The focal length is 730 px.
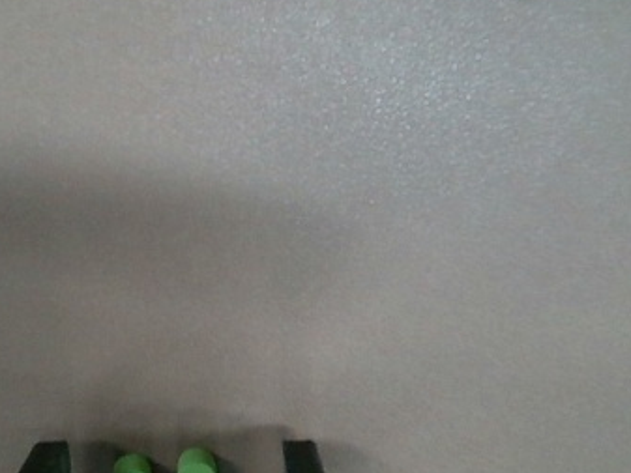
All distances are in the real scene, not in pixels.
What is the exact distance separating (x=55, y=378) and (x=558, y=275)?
0.113 m

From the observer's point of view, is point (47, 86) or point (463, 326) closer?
point (47, 86)

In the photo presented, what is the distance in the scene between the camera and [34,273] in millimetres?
150

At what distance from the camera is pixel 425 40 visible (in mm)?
157

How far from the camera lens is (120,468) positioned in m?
0.151

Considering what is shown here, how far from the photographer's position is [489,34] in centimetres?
15.9

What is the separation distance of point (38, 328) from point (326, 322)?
0.063 meters

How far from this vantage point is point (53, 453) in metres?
0.145

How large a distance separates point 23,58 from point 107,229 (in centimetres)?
4.0

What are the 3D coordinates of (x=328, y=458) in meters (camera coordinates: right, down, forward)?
(0.003, 0.050, 0.165)

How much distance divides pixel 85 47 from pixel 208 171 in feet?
0.120

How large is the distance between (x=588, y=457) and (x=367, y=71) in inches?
3.98

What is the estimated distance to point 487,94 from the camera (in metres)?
0.161

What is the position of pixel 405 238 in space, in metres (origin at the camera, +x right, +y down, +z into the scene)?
(0.019, 0.000, 0.162)

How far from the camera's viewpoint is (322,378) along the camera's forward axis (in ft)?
0.533

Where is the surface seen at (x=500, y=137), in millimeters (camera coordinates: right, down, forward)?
(40, -22, 162)

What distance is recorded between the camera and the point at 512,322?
6.61 inches

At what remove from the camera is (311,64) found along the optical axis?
0.505 feet

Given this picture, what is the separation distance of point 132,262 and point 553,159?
0.094m

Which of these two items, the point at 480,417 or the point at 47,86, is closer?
the point at 47,86
